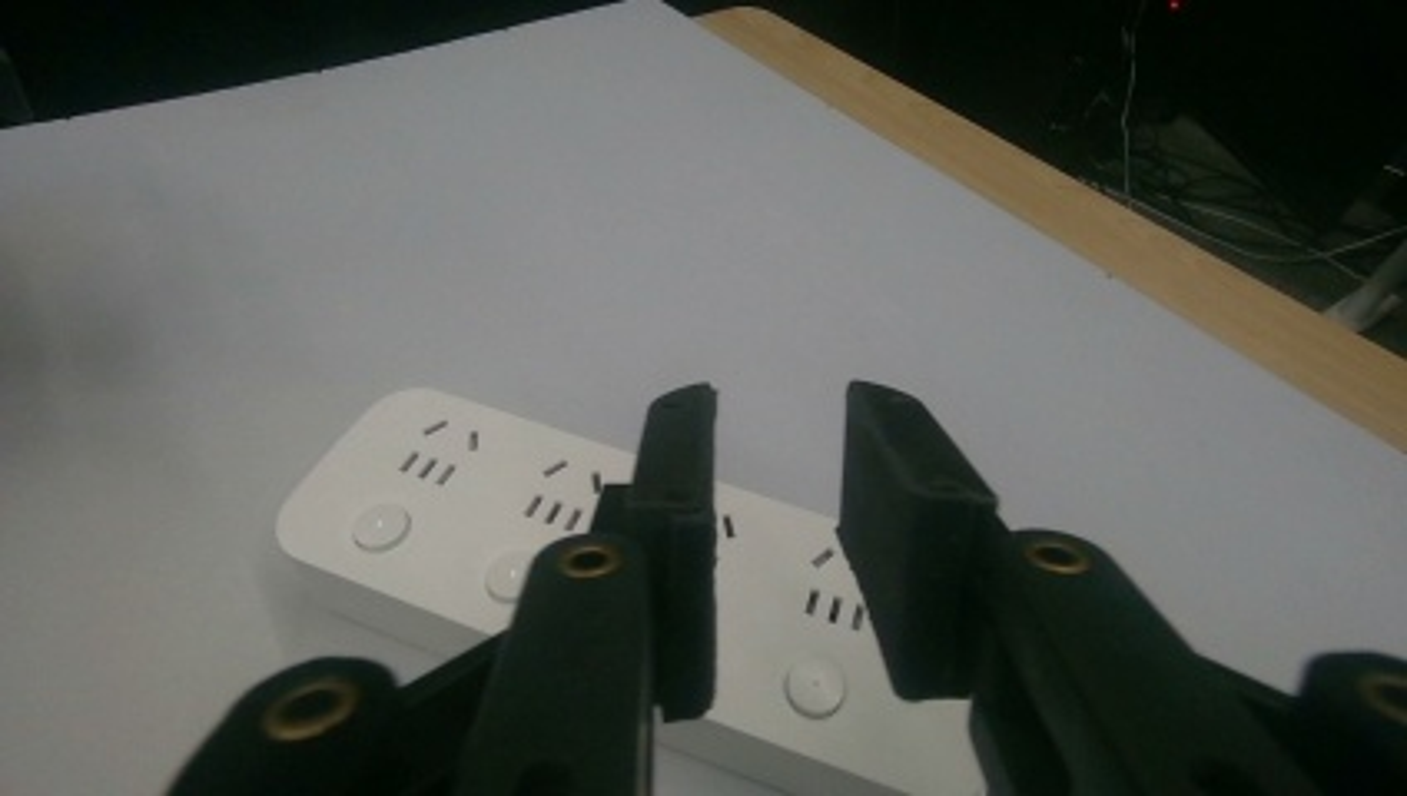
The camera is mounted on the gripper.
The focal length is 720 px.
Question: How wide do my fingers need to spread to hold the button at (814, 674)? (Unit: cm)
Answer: 1.4

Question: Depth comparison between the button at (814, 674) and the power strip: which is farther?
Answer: power strip

